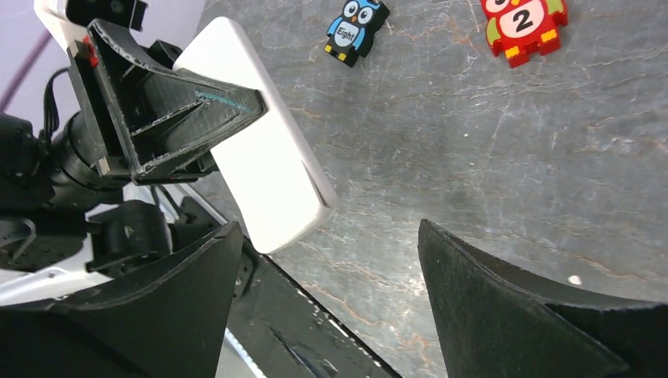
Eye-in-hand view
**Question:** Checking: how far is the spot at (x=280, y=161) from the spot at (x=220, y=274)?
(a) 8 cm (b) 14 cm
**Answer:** a

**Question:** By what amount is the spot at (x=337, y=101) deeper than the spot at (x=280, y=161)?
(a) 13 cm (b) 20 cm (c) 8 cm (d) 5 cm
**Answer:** b

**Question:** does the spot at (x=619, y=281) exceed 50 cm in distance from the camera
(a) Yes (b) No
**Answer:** b

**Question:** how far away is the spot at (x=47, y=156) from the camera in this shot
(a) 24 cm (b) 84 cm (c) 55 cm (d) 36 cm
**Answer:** a

